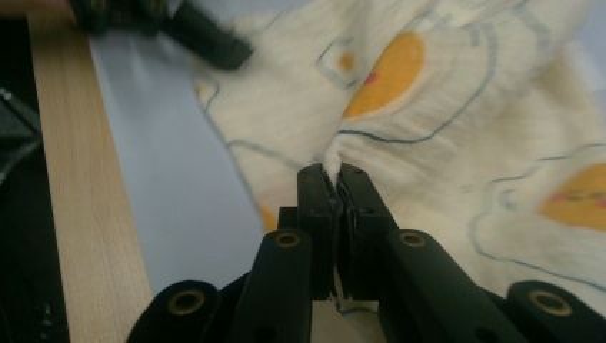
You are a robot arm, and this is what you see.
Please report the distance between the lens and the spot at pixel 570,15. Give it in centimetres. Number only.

17.1

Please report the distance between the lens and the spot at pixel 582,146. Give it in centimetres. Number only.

16.7

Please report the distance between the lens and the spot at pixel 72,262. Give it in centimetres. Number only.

16.9

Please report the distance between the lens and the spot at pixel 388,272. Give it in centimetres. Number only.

7.0

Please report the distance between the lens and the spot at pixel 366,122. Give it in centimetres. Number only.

14.9

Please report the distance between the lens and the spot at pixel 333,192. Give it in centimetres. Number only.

9.7

